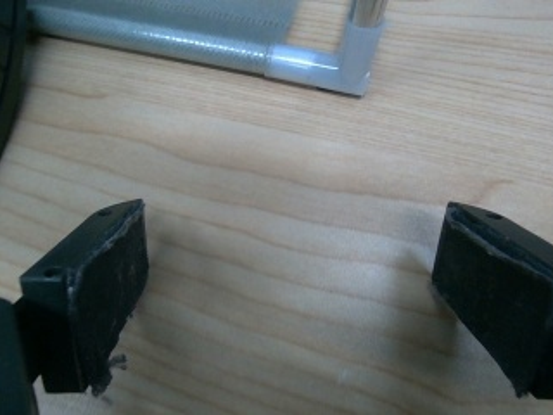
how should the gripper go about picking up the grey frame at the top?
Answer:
move up to it, then pinch its tube gently
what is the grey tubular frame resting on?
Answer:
the light wooden surface
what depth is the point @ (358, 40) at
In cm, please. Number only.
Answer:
12.1
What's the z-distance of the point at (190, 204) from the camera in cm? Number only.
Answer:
11.5
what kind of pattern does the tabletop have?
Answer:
wavy wood grain
